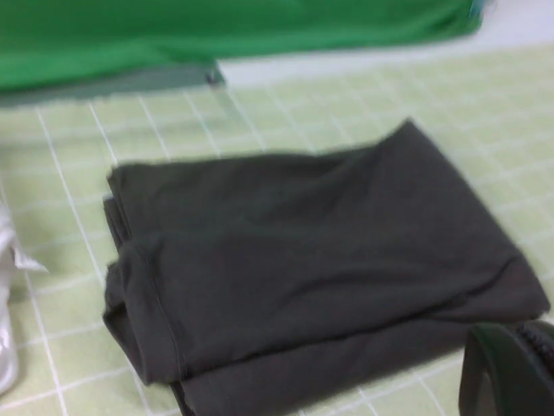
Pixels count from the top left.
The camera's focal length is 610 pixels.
Depth estimate for the spot at 205,188, please. Report lengths in metres.
=> 0.528 meters
Depth estimate for the spot at 436,60, please. Report lengths in metres.
=> 0.800 meters
Depth estimate for the spot at 140,25, please. Report lengths in metres.
=> 0.628 meters
Depth estimate for the spot at 90,50, please. Report lengths in metres.
=> 0.620 meters
Depth estimate for the spot at 239,230, please. Report lengths in metres.
=> 0.458 meters
Depth estimate for the spot at 28,20, please. Report lengths in metres.
=> 0.574 meters
Along the viewing direction, how far away is the spot at 238,116 in metres?
=> 0.625 meters
